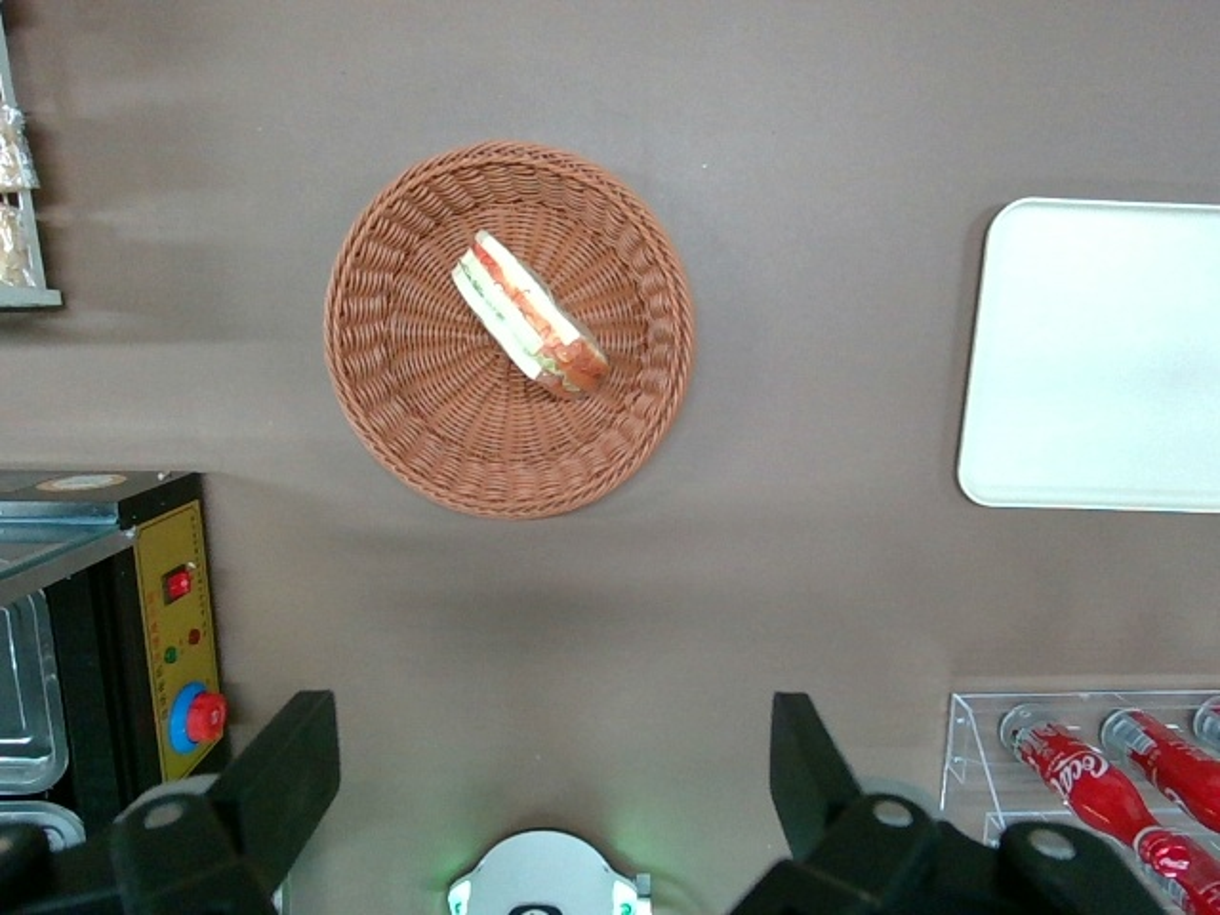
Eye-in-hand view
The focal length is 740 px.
Is the breadth of the round wicker basket at pixel column 389, row 410 smaller than 20 cm? Yes or no? (Use 'n/a' if it's out of view.)
=> no
